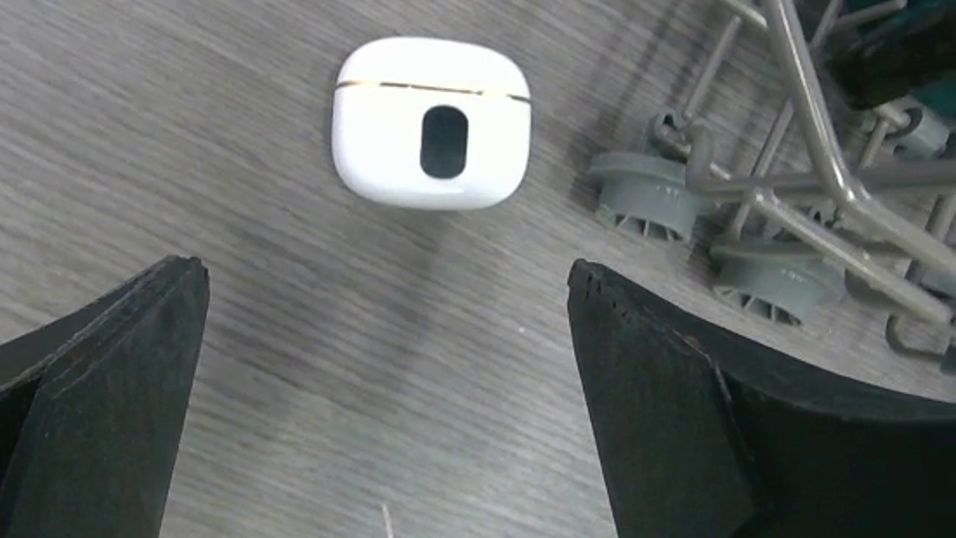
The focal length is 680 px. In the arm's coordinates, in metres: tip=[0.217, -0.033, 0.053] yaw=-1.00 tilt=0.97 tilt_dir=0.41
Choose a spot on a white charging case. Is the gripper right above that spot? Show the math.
White charging case: pixel (432, 115)
Where the gripper would land: (355, 274)
Error right in the picture: about 0.015 m
Error up in the picture: about 0.040 m
Picture right, in the arm's axes = (cos(yaw), sin(yaw)) = (cos(-1.00), sin(-1.00)) = (0.540, -0.841)
Picture up, in the arm's axes = (-sin(yaw), cos(yaw)) = (0.841, 0.540)
Move = error right * picture right + error up * picture up = 0.015 * (0.540, -0.841) + 0.040 * (0.841, 0.540) = (0.042, 0.009) m
New position = tip + move = (0.217, -0.033) + (0.042, 0.009) = (0.259, -0.024) m
Length of the move = sqrt(0.042^2 + 0.009^2) = 0.043 m
Lined up (within 0.02 m)? 0.043 >= 0.02, so no
